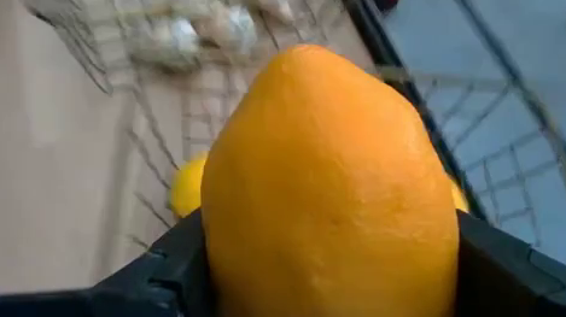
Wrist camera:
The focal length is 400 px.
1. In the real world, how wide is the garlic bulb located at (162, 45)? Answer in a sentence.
The width of the garlic bulb located at (162, 45) is 7.0 cm.
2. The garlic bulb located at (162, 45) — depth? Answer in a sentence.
From the lens, the garlic bulb located at (162, 45) is about 36.5 cm away.
